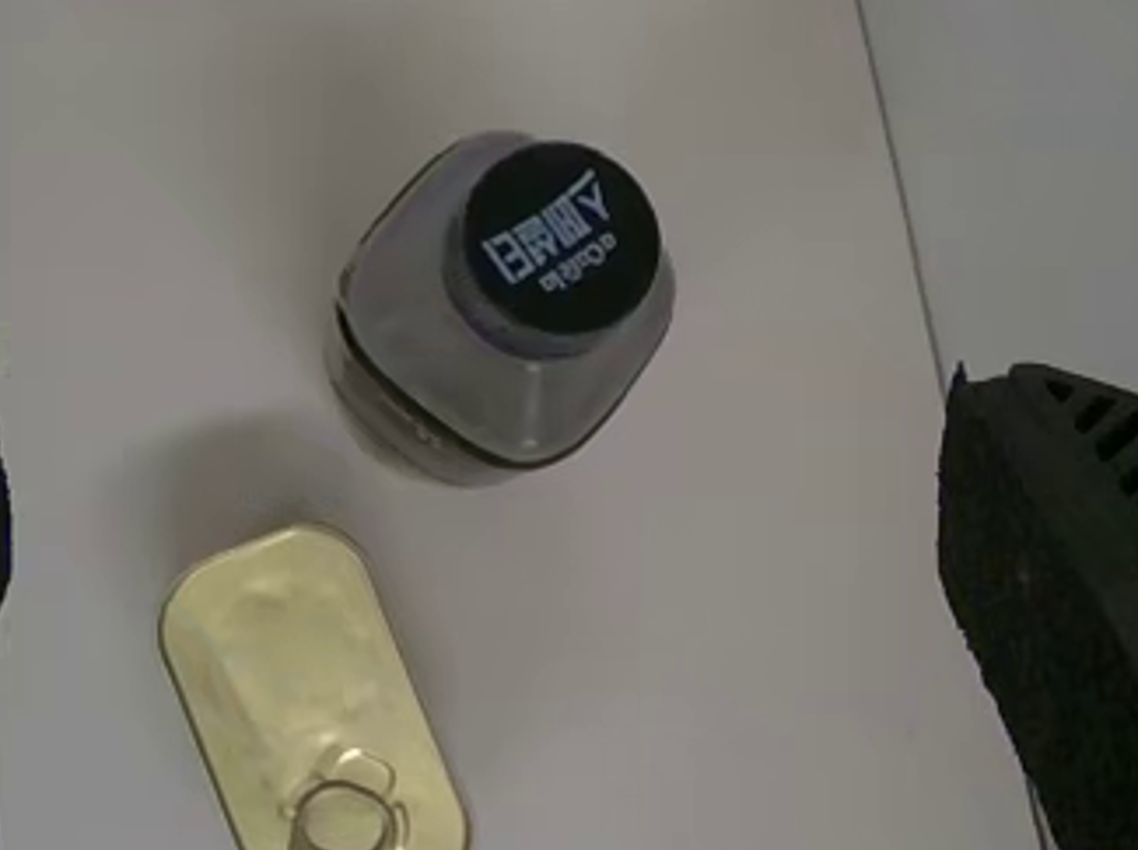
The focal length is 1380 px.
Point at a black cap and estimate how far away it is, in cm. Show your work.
Pixel: (558, 225)
Edges: (463, 239), (660, 239)
Apparent span = 660 - 463 = 197 px
Physical span ≈ 3.7 cm
Distance from the camera = focal length · physical span / apparent span = 1380 · 3.7 / 197 = 25.9 cm
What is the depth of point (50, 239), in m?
0.395
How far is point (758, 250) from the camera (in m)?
0.447
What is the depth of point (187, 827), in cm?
37.2
